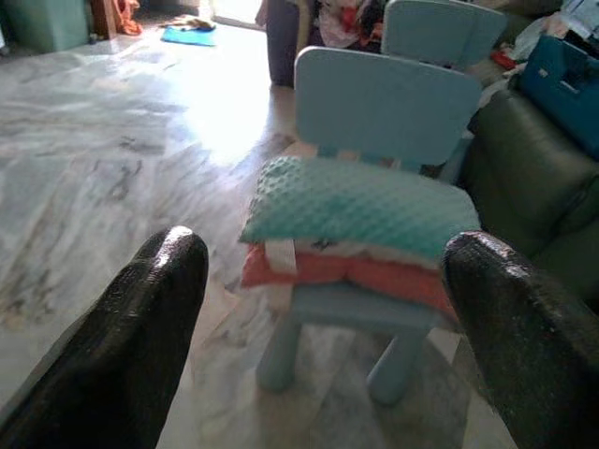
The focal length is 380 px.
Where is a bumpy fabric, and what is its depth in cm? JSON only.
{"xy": [314, 198], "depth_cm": 68.3}
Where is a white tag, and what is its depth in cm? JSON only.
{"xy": [279, 250], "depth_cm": 66.1}
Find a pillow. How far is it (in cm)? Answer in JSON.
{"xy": [402, 281], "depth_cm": 72.3}
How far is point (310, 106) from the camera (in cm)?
78.7
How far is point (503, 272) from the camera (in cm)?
8.0
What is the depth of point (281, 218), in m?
0.666
